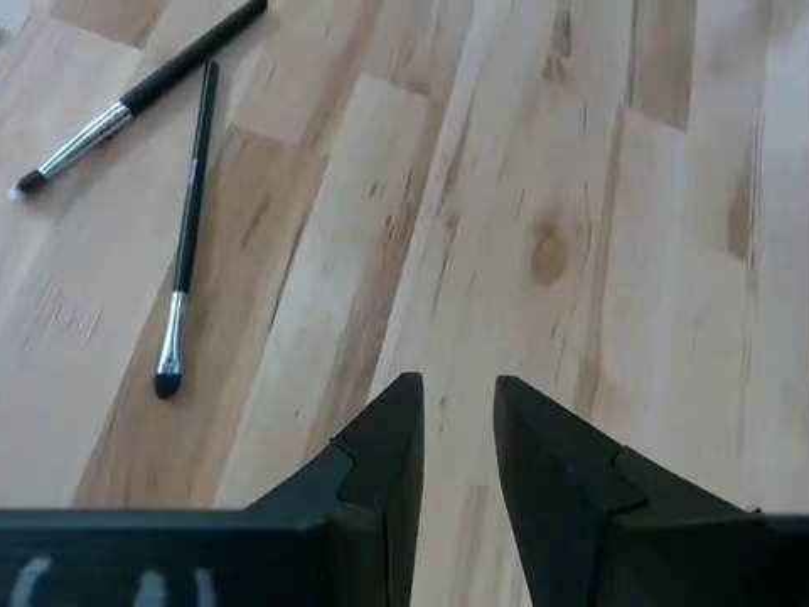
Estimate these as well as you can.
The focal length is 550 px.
left or right the silver ferrule near (117, 115): left
left or right the makeup brush near (169, 371): left
left or right the thin dark handle near (169, 75): left
